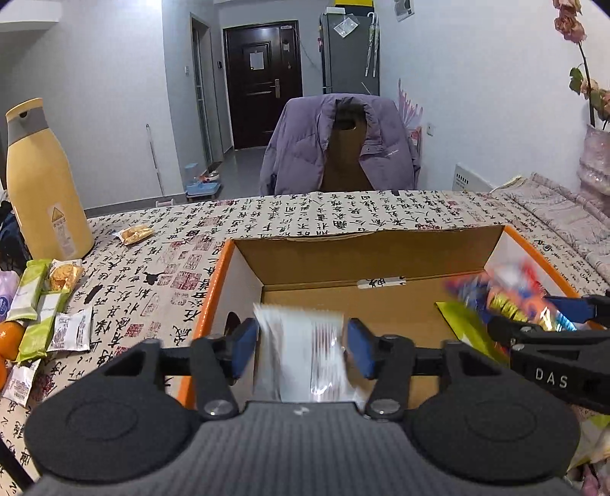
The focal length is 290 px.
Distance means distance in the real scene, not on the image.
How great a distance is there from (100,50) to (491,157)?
3196 mm

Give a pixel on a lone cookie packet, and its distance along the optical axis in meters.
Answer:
[135,234], 0.444 meters

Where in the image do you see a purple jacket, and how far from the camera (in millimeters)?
(303, 145), 1003 millimeters

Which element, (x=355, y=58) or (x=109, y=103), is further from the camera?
(x=355, y=58)

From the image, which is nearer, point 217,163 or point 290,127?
point 290,127

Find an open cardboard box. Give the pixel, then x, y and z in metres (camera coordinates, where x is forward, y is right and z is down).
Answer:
(362, 260), at (0.305, 0.065, 0.006)

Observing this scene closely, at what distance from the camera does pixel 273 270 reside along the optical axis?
1.006ft

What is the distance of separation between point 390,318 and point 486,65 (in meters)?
1.310

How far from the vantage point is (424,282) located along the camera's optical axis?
315 millimetres

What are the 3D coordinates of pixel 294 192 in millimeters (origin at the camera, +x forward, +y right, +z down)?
(1077, -33, -236)

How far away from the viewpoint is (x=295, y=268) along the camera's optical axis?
30.6 cm

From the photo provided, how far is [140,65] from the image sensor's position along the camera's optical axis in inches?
71.25

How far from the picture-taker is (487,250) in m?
0.304

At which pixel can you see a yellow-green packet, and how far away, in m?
(465, 328), 0.239 m

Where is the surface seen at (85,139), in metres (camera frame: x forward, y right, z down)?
(2.087, -2.210, -1.168)

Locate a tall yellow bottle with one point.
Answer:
[42, 183]

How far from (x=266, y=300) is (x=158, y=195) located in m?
2.670

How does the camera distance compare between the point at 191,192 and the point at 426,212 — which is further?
the point at 191,192

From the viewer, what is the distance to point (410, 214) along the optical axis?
0.474 metres

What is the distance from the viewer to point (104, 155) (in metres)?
2.214

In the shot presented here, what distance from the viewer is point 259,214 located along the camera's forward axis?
49.7cm

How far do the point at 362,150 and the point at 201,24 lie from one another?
3.288 meters
